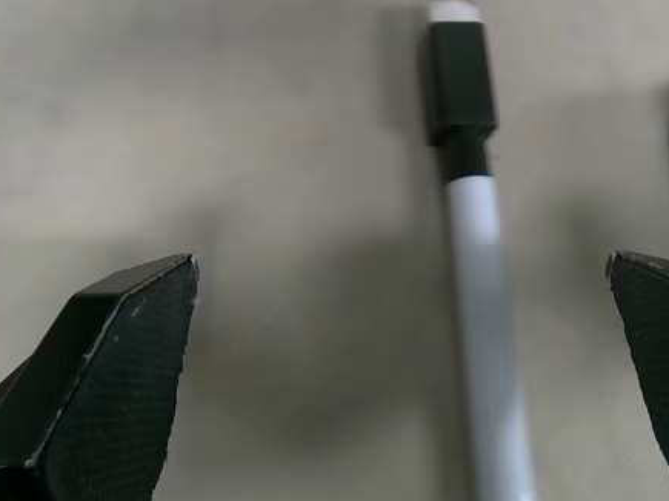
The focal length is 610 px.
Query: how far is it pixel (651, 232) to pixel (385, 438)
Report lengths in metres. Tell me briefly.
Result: Between pixel (651, 232) and pixel (385, 438), the distance is 0.070 metres.
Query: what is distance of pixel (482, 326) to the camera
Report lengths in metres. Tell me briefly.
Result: Relative to the camera, pixel (482, 326) sits at a depth of 0.109 metres.
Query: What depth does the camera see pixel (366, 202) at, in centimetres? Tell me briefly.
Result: From where the picture was taken, pixel (366, 202) is about 12.5 centimetres away.
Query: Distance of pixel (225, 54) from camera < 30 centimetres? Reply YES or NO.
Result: YES
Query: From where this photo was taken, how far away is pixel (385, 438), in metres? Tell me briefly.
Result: The depth of pixel (385, 438) is 0.113 metres.
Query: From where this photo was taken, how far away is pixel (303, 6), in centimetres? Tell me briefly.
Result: The distance from the camera to pixel (303, 6) is 13.8 centimetres.
